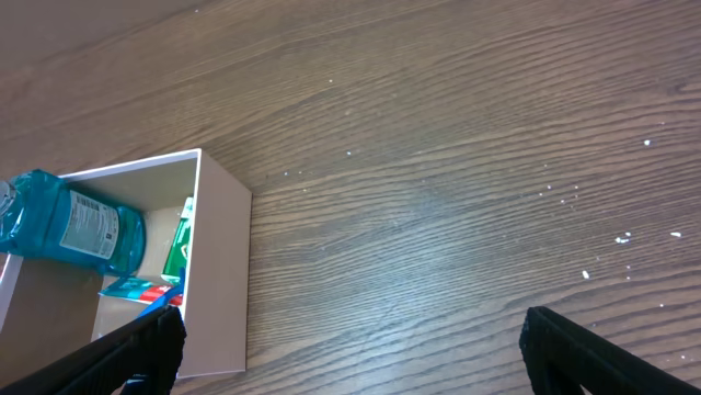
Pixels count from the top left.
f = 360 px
Q: Please report the distance between the lens and the surface at column 147, row 116.
a) 20 inches
b) 9 inches
A: a
Q: What depth would a depth sensor at the camera report for the surface at column 646, row 87?
a) 25 inches
b) 14 inches
c) 8 inches
A: b
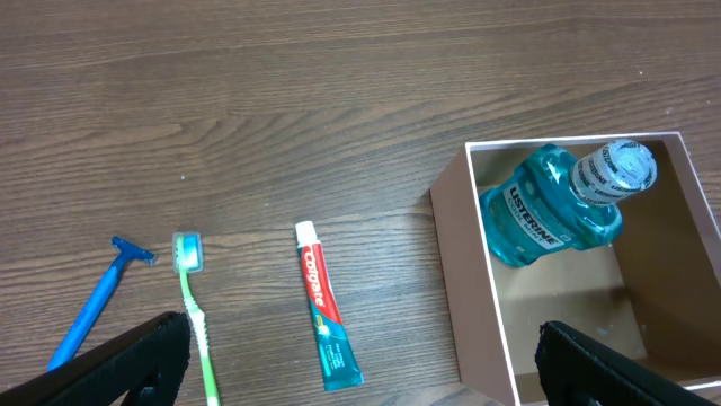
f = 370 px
Q: Please report the distance between the lens and the surface at column 124, row 74.
a) 15 inches
b) 3 inches
c) 7 inches
A: a
Q: What depth would a depth sensor at the camera report for the surface at column 219, row 38?
a) 16 inches
b) 32 inches
c) 22 inches
d) 11 inches
A: a
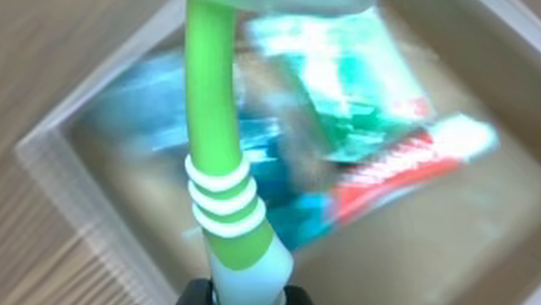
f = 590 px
Q: Please report the distance between the lens and the surface at column 407, row 86.
a) 51 inches
b) 26 inches
c) 13 inches
A: c
Q: What depth would a depth sensor at the camera report for the surface at column 55, row 64?
a) 29 inches
b) 59 inches
c) 14 inches
A: c
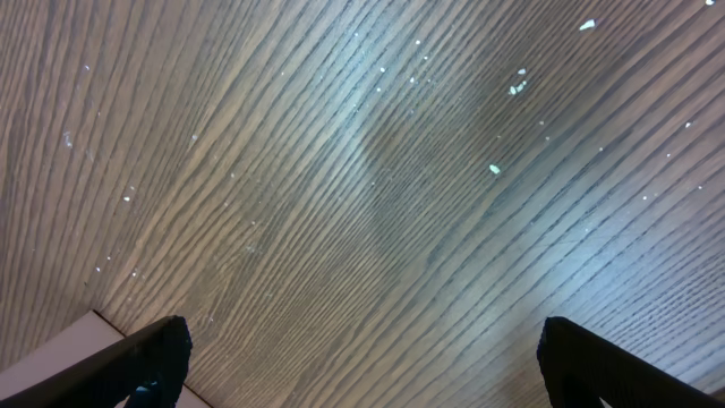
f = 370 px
Q: Please report the distance between the lens and the surface at column 672, row 223.
a) 13 inches
b) 8 inches
A: b
Q: What depth would a depth sensor at the camera report for the surface at column 204, row 264?
a) 11 inches
b) 24 inches
A: a
